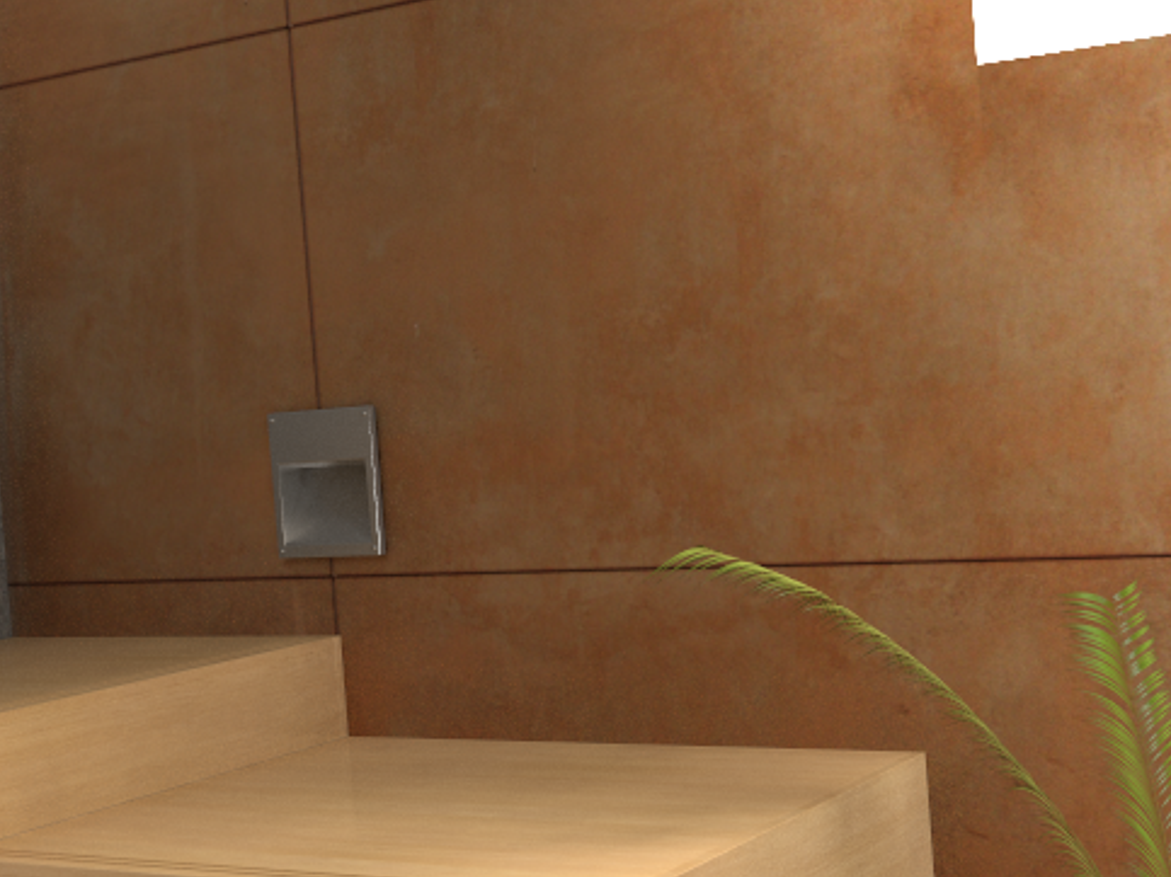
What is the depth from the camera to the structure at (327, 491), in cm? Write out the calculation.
Opposite edges: (328, 408), (328, 557)
Real size parallel to the image plane ≈ 26.6 cm
Size in pixels = 557 − 408 = 149 px
Focal length ≈ 2150 px
Distance = focal length × real size ÷ size in pixels = 2150 × 26.6 ÷ 149 = 383.8 cm
